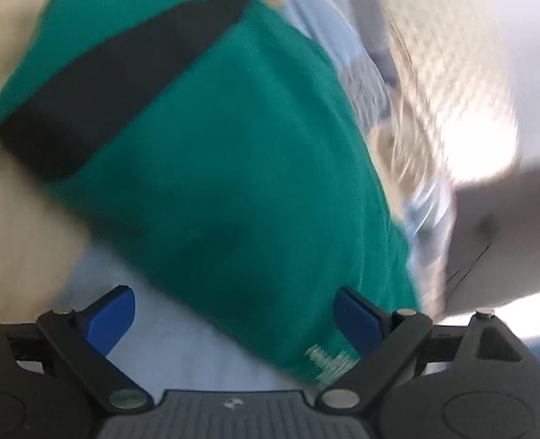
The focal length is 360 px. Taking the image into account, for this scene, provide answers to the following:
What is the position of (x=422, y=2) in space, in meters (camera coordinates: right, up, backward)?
(0.483, 0.652, -0.898)

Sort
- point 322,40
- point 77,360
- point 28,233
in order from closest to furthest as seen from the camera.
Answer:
point 77,360, point 28,233, point 322,40

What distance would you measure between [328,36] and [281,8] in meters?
0.140

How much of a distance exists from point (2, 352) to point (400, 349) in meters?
0.097

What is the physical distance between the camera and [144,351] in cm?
15.5

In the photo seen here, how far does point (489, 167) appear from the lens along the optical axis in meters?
1.348

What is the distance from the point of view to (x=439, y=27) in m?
0.950

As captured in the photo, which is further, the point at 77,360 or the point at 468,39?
the point at 468,39

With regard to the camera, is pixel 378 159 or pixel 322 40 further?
pixel 378 159

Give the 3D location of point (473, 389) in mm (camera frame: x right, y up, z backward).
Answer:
(42, -34, -60)

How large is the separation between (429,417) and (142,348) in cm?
13.6

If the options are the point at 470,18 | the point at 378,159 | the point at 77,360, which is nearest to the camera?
the point at 77,360

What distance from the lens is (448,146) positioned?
129.3 centimetres

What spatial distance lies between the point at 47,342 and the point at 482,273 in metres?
1.897

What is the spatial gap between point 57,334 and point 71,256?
6.9 cm

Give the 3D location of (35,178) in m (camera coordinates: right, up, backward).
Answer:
(-0.099, 0.017, -0.131)

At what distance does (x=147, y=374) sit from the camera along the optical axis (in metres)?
0.152

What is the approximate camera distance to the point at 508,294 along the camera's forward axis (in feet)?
4.735

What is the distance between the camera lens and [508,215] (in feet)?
5.189

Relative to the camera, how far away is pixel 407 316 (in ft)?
0.335

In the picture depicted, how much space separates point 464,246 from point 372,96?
1.355m

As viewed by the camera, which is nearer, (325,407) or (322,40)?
(325,407)

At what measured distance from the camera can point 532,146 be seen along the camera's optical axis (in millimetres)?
1320
